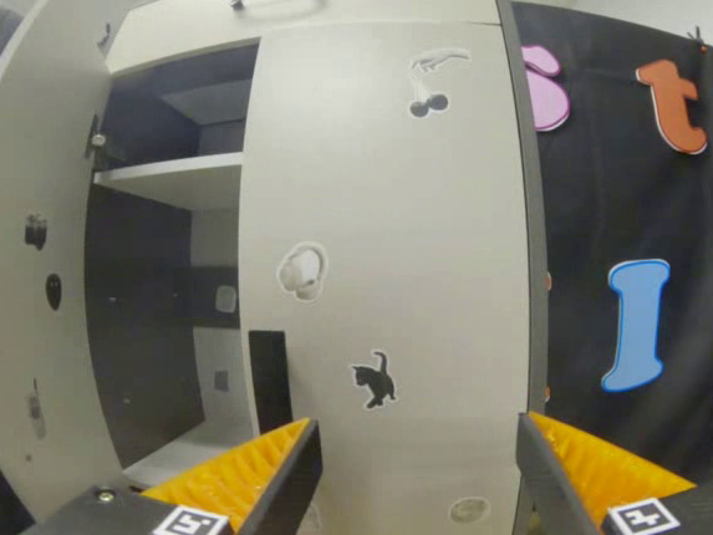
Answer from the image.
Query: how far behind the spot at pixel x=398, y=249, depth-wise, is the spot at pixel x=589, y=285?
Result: Along the optical axis, the spot at pixel x=589, y=285 lies beyond the spot at pixel x=398, y=249 by 0.359 m.
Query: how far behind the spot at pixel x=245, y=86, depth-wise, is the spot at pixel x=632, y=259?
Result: Along the optical axis, the spot at pixel x=632, y=259 lies beyond the spot at pixel x=245, y=86 by 0.199 m.
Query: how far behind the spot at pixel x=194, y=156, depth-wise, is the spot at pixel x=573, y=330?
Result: Along the optical axis, the spot at pixel x=573, y=330 lies beyond the spot at pixel x=194, y=156 by 0.117 m.
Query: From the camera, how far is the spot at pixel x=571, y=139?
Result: From the viewpoint of this photo, the spot at pixel x=571, y=139 is 0.661 m away.
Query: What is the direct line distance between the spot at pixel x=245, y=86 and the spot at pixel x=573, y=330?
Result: Taking depth into account, the spot at pixel x=245, y=86 and the spot at pixel x=573, y=330 are 0.793 m apart.
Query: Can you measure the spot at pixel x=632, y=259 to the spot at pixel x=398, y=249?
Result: A straight line from the spot at pixel x=632, y=259 to the spot at pixel x=398, y=249 would be 0.627 m long.
